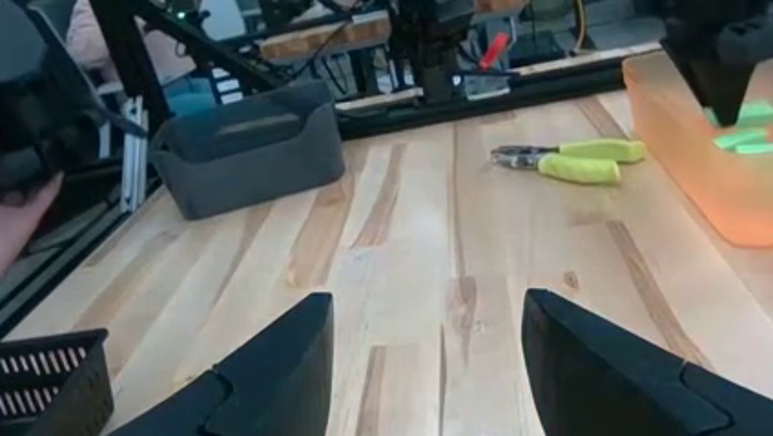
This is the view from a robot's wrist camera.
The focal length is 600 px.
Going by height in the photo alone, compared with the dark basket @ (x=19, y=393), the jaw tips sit higher.
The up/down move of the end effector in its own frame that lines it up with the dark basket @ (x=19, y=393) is 0.169 meters down.
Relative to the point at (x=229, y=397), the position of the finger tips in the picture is higher.
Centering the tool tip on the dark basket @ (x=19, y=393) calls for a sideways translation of 0.239 meters to the left.
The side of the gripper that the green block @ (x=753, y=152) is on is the right.
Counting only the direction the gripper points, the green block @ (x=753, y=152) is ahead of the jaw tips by 0.236 meters.
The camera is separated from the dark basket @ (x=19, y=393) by 0.367 meters.
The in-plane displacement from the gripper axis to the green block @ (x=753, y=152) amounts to 0.199 meters to the right and 0.023 meters down.
